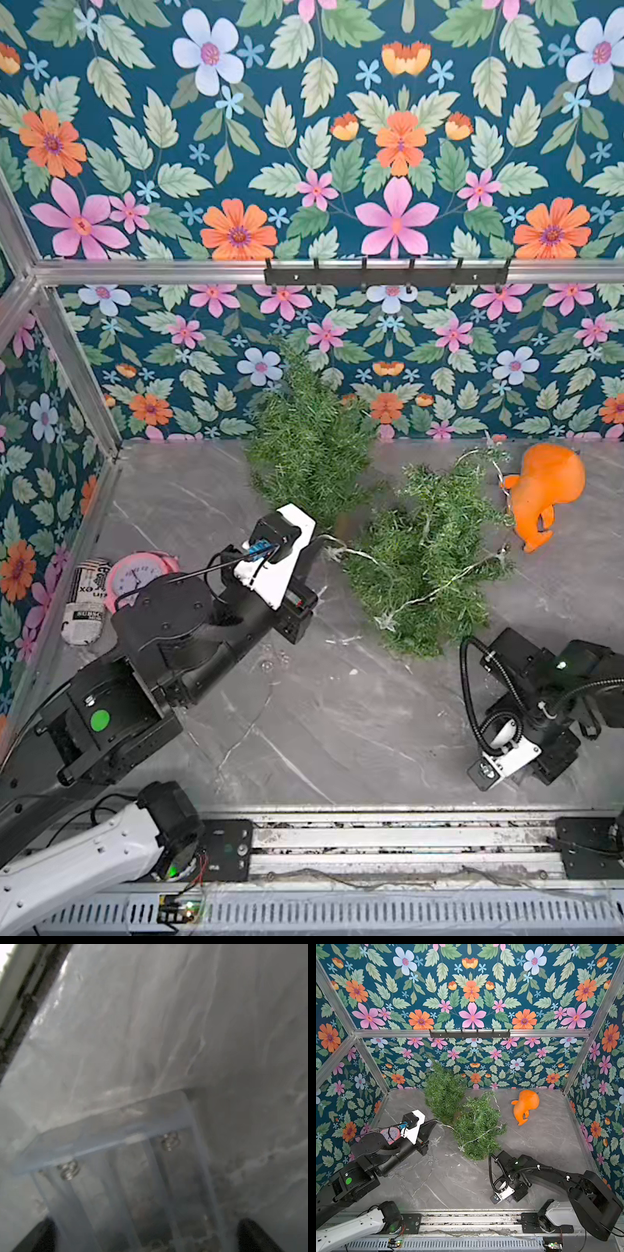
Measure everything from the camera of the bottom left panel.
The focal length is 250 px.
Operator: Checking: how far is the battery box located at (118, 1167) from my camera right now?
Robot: 8.7 centimeters
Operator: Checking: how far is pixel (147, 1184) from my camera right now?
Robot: 9.0 centimeters
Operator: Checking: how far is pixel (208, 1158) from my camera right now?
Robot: 8.8 centimeters
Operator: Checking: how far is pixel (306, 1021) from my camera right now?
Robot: 7.6 centimeters
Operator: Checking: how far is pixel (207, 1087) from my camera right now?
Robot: 8.1 centimeters
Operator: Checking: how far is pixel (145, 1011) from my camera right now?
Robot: 7.3 centimeters
